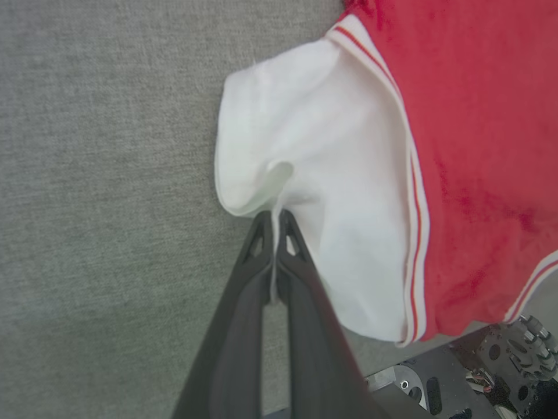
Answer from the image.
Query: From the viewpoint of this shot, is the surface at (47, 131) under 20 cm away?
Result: yes
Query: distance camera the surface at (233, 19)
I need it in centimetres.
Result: 11.3 cm
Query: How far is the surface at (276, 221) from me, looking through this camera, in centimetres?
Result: 9.9 cm
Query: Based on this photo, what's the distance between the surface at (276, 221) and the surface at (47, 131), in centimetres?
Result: 8.9 cm
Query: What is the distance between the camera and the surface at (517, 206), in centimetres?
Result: 16.3 cm
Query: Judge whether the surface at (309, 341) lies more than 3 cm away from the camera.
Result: yes
